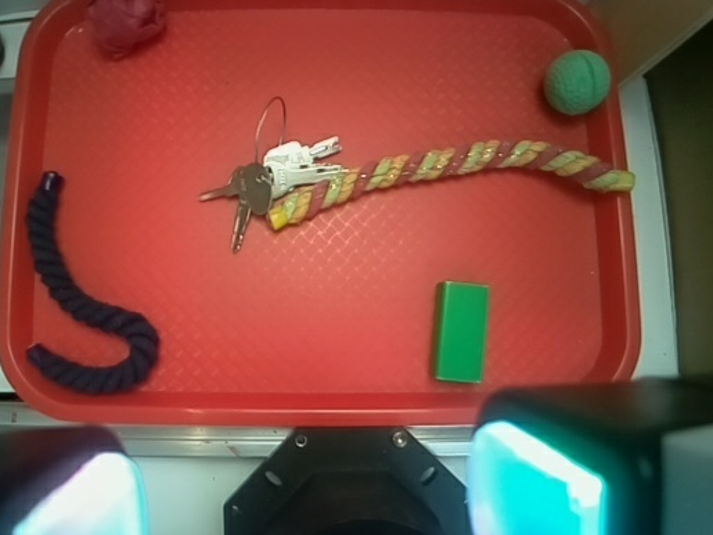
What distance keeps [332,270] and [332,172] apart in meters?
0.061

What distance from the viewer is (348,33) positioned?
1.015 ft

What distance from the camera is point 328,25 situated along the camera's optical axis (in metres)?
0.309

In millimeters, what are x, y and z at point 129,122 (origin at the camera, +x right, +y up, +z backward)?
(-146, 95, -285)

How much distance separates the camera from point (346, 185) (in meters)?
0.283

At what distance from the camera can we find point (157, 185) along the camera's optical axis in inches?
11.08

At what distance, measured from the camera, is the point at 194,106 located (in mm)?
291

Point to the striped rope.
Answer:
[467, 168]

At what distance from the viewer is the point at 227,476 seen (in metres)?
0.263

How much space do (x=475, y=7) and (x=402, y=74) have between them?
0.235 ft

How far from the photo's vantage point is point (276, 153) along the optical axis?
283mm

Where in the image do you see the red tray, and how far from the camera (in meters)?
[305,377], 0.274 meters

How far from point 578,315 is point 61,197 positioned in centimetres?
33.8

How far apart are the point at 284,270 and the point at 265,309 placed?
27 mm

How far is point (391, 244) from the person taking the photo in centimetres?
29.1

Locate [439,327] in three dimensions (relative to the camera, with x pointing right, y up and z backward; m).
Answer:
(0.050, -0.036, -0.278)

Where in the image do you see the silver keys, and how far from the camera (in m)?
[281,175], 0.281 m
